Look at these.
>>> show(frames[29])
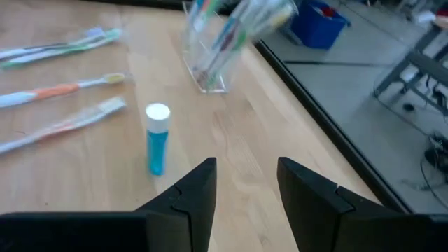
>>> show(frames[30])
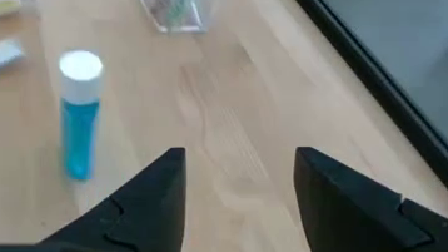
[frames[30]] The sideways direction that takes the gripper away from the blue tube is right.
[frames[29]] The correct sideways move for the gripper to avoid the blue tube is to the right.
